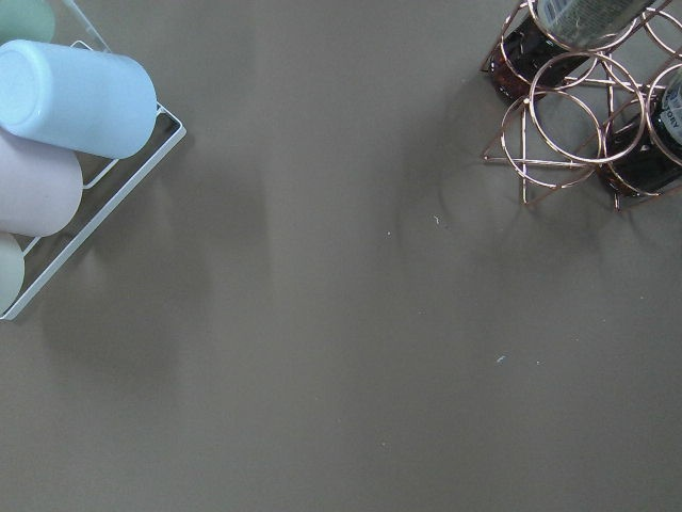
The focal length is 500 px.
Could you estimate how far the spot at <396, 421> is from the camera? ~42.7 centimetres
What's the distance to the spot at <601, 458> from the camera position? ~43.0 centimetres
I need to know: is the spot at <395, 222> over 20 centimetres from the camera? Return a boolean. True
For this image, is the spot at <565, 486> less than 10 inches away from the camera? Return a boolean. False
